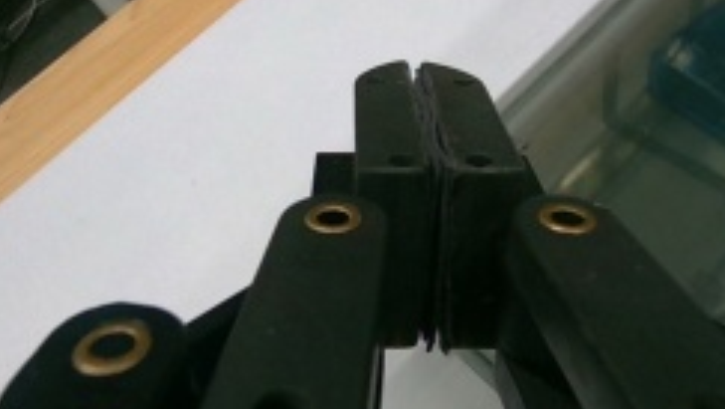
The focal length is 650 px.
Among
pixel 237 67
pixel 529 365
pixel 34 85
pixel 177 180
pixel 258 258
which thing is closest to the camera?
pixel 529 365

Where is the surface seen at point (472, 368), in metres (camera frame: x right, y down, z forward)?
(0.034, 0.050, 0.204)

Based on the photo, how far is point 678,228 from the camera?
0.204m

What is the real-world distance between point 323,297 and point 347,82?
22.3 cm

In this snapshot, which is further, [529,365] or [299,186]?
[299,186]

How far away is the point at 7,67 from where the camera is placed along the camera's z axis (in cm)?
155.6

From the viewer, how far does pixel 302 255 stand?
0.072 metres

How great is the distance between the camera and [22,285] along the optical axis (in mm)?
277

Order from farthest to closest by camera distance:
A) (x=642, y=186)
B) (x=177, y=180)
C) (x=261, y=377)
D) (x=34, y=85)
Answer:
1. (x=34, y=85)
2. (x=177, y=180)
3. (x=642, y=186)
4. (x=261, y=377)

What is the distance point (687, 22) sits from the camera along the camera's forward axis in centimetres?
21.3

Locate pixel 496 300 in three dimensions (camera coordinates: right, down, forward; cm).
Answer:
(1.9, 1.3, 9.1)

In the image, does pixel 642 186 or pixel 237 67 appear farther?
pixel 237 67

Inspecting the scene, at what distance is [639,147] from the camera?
220 mm

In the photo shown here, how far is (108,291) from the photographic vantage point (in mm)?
262

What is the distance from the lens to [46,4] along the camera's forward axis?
1652 millimetres

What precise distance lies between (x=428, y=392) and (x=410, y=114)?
0.417 feet

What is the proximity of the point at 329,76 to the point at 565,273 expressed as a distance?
229mm

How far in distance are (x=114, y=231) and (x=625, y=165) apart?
204mm

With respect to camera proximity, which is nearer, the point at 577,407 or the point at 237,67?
the point at 577,407

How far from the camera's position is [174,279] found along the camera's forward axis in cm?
25.6

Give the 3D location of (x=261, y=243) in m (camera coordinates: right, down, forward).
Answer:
(-0.039, 0.014, 0.252)

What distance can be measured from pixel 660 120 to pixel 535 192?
159mm

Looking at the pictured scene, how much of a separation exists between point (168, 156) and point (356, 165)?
0.221 m
